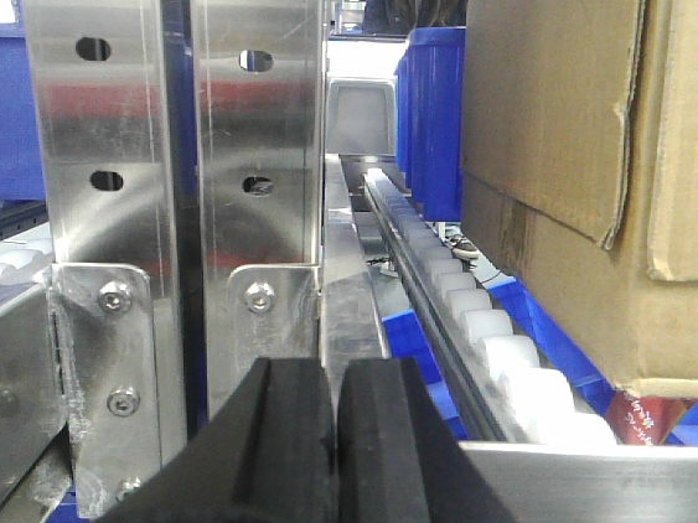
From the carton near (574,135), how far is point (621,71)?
4.5 cm.
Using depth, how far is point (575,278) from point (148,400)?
20.1 cm.
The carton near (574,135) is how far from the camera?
27.8 cm.
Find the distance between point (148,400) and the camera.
27.4 cm.
